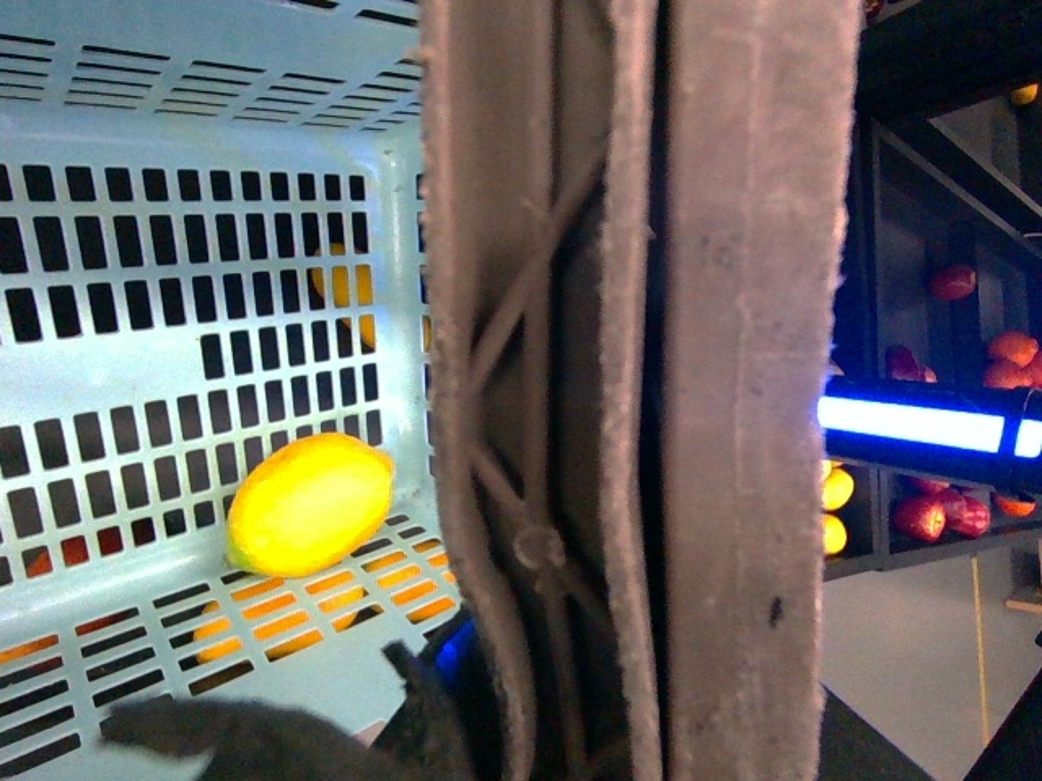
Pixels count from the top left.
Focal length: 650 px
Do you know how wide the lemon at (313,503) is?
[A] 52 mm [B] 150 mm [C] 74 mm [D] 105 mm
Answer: [C] 74 mm
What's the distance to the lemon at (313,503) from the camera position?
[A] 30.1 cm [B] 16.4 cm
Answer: [A] 30.1 cm
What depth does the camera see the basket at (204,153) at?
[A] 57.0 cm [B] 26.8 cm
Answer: [B] 26.8 cm
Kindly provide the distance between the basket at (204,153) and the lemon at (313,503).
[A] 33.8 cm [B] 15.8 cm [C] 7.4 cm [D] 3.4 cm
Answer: [B] 15.8 cm
